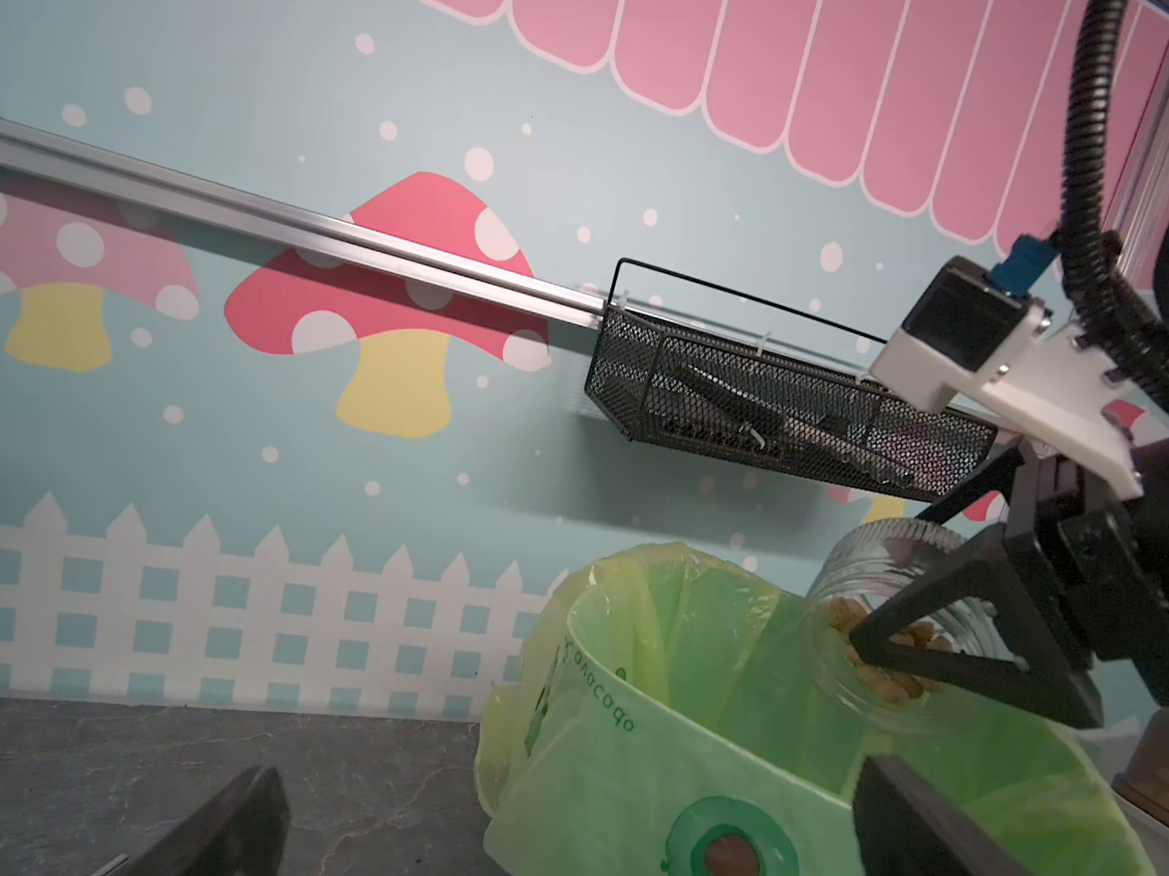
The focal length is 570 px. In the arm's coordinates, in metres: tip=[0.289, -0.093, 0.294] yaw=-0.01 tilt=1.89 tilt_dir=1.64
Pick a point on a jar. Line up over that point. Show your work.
Jar: at (851, 579)
Where the gripper would land: below the picture
Gap right in the picture ≈ 0.133 m
Gap up in the picture ≈ 0.165 m
Picture right, in the arm's axes = (cos(yaw), sin(yaw)) = (cos(-0.01), sin(-0.01)) = (1.000, -0.010)
Picture up, in the arm's axes = (-sin(yaw), cos(yaw)) = (0.010, 1.000)
Move = gap right * picture right + gap up * picture up = 0.133 * (1.000, -0.010) + 0.165 * (0.010, 1.000) = (0.135, 0.164) m
New position = tip + move = (0.289, -0.093) + (0.135, 0.164) = (0.424, 0.071) m
Length of the move = sqrt(0.135^2 + 0.164^2) = 0.212 m
Lined up before moving (within 0.02 m)? 0.212 >= 0.02, so no
